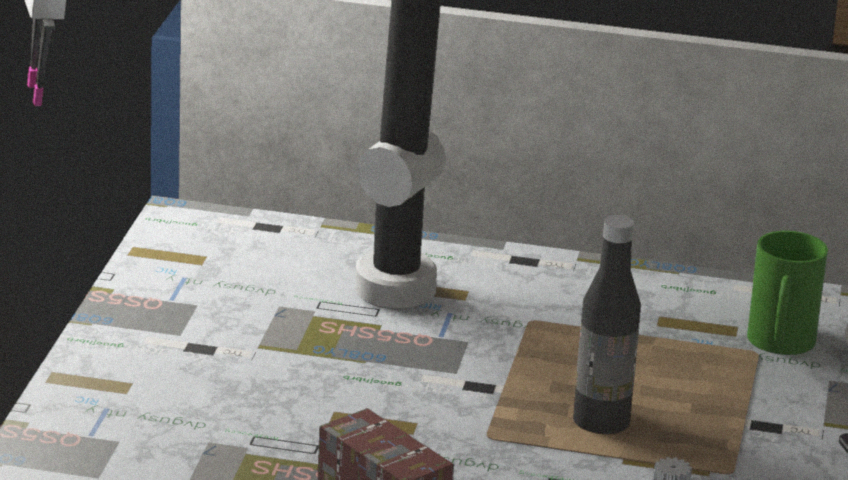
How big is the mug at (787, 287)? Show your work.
Real size ≈ 13.8 cm
Edges: (780, 354), (794, 231)
Apparent size = √((794 − 780)² + (354 − 231)²) = 124 px
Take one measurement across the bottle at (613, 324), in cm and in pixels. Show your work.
Real size ≈ 5.9 cm
Edges: (581, 321), (638, 327)
Apparent size = √((638 − 581)² + (327 − 321)²) = 57 px
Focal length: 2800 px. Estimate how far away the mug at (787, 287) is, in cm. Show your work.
Distance = focal length × real size ÷ apparent size = 2800 × 13.8 ÷ 124 = 311.6 cm
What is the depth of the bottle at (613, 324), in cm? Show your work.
Distance = focal length × real size ÷ apparent size = 2800 × 5.9 ÷ 57 = 289.8 cm
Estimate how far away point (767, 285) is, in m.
3.050
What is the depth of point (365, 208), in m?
3.494
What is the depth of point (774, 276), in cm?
304.0
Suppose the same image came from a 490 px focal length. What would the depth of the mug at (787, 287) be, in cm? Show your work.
Distance = focal length × real size ÷ apparent size = 490 × 13.8 ÷ 124 = 54.5 cm
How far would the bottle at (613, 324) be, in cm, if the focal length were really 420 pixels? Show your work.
Distance = focal length × real size ÷ apparent size = 420 × 5.9 ÷ 57 = 43.5 cm
